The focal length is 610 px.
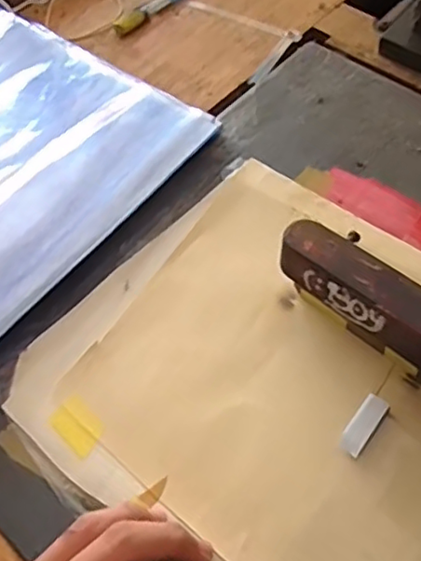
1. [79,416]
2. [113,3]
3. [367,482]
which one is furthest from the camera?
[113,3]

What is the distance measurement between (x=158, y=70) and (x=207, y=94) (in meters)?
0.049

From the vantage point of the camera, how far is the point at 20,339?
1.183 feet

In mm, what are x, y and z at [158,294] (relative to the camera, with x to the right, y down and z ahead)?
(-31, 8, 377)

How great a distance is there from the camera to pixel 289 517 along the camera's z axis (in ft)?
1.007

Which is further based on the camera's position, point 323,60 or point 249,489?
point 323,60

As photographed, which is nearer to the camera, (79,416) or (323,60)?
(79,416)

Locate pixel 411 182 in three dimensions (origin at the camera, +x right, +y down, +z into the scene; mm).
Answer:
(139, -68, 413)

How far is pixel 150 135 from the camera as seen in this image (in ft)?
1.388

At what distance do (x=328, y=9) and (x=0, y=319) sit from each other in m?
0.386

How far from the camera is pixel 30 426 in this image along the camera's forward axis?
341mm

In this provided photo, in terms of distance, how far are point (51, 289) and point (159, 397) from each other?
0.091 m

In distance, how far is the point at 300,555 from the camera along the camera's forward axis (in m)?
0.300

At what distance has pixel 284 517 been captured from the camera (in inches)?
12.09

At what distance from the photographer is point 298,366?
1.129 feet

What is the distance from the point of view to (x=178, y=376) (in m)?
0.347

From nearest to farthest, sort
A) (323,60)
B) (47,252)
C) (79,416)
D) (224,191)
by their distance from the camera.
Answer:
(79,416) < (47,252) < (224,191) < (323,60)

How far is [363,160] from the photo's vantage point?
1.396ft

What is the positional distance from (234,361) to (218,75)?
25.5 centimetres

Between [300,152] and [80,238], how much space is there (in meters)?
0.167

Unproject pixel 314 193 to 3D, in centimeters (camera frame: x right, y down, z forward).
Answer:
(7.1, -5.9, 41.2)

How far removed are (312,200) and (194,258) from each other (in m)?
0.090
